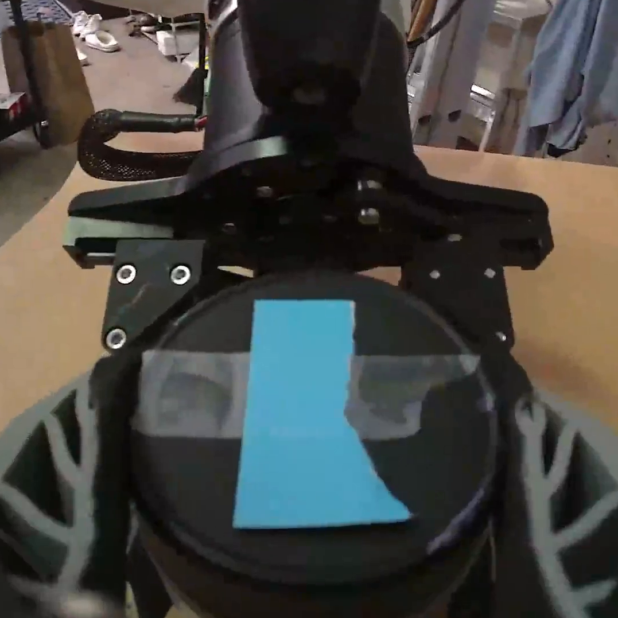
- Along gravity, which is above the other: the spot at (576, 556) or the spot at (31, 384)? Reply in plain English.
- It's the spot at (576, 556).
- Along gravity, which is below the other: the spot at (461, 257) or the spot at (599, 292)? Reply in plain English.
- It's the spot at (599, 292).
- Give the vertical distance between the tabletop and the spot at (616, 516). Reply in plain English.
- It's 9.3 cm up.
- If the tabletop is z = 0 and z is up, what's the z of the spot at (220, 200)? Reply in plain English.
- It's 7.8 cm up.
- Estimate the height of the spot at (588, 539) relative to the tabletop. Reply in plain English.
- Its height is 9.2 cm.
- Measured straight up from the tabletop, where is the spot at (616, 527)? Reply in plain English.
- It's 9.2 cm up.
